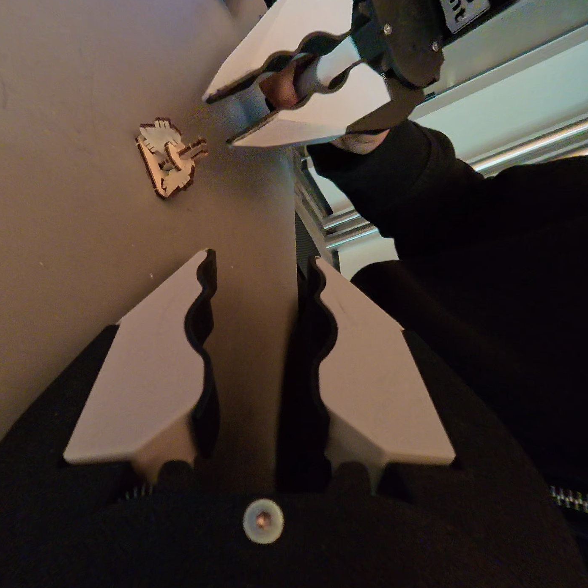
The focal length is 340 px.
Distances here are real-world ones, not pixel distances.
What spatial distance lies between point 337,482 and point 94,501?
0.041 m

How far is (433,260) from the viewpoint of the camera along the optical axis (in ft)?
0.997

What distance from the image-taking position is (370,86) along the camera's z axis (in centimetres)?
19.1

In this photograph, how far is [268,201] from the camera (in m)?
0.274

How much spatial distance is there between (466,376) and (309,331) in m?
0.109

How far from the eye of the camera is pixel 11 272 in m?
0.087

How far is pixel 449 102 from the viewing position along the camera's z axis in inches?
108.61

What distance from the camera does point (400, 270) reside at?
306 mm

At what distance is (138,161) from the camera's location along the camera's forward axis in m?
0.145

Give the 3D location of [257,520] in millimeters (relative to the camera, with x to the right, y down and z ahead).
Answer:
(-6, 34, 52)

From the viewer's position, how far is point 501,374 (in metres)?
0.207

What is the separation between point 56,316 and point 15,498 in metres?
0.056

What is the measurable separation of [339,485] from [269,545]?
0.015 metres

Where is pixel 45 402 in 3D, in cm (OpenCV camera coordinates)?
(-5.3, 2.3, 6.9)

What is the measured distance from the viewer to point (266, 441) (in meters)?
0.178

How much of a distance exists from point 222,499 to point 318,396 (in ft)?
0.101

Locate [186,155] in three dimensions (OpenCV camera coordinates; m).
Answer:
(-0.050, -0.063, 0.151)

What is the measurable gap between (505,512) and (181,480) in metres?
0.053
